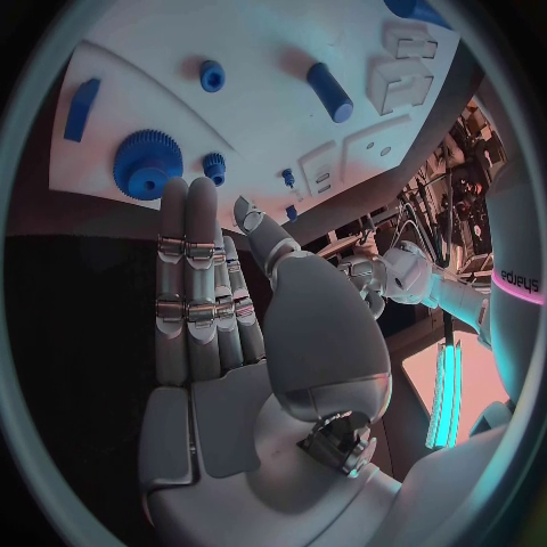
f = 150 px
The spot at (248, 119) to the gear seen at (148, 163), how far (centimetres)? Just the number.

8.2

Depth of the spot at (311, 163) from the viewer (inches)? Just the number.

7.0

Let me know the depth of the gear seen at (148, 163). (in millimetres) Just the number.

81

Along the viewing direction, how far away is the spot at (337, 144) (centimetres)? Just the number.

16.3

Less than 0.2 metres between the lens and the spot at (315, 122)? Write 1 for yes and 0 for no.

1

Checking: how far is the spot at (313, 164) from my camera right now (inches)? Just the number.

7.1

